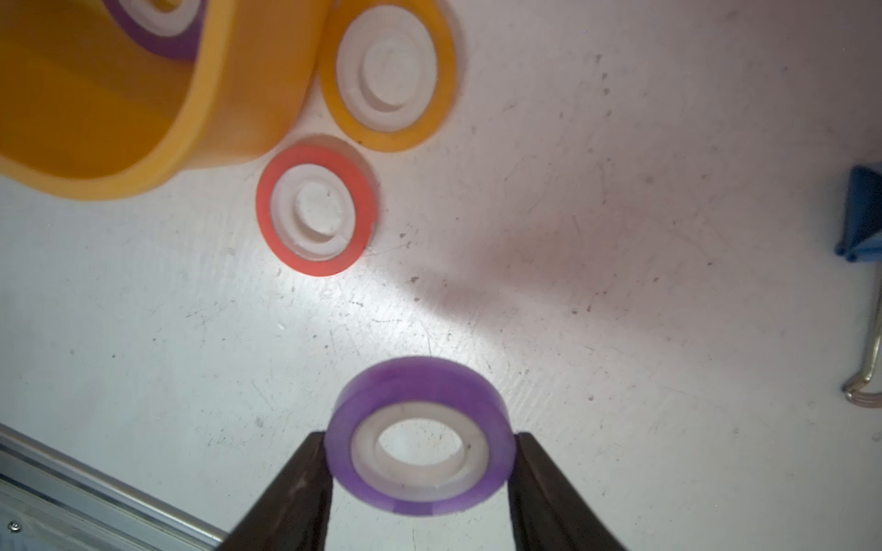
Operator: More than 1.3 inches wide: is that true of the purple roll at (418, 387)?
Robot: yep
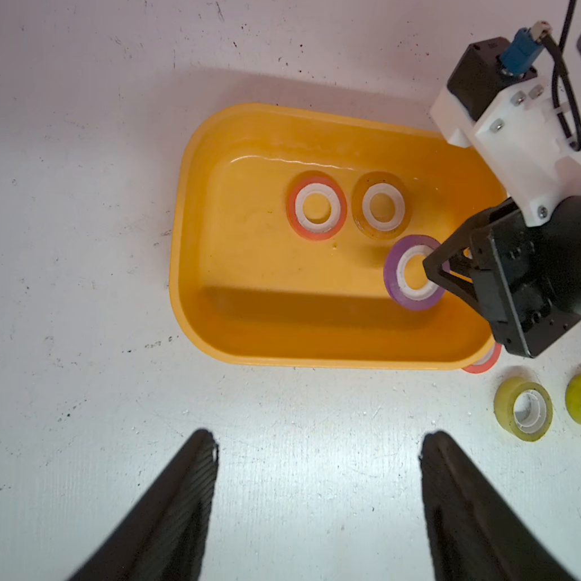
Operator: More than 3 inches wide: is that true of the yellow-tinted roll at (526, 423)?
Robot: nope
